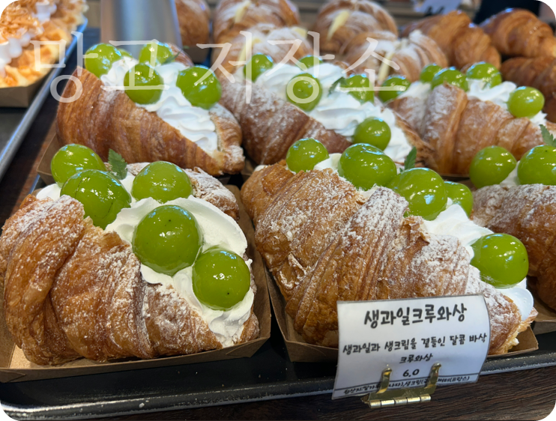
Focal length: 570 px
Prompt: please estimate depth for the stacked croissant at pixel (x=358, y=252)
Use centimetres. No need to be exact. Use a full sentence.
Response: The distance from the camera to the stacked croissant at pixel (x=358, y=252) is 23 centimetres.

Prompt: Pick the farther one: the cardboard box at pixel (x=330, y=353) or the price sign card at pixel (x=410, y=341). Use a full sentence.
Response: When the cardboard box at pixel (x=330, y=353) and the price sign card at pixel (x=410, y=341) are compared by camera distance, the farther is the cardboard box.

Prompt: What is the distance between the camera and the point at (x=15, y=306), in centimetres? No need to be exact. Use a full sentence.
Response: The depth at the point at (x=15, y=306) is 23 centimetres.

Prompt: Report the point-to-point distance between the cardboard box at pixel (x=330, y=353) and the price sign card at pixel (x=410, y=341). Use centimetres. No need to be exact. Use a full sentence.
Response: As the crow flies, the cardboard box at pixel (x=330, y=353) to the price sign card at pixel (x=410, y=341) is 5 centimetres.

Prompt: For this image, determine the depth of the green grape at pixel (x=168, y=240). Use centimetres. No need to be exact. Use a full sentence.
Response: The green grape at pixel (x=168, y=240) appears at a camera distance of 23 centimetres.

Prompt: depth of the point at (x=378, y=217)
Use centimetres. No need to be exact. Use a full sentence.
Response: The distance from the camera to the point at (x=378, y=217) comes out to 24 centimetres.

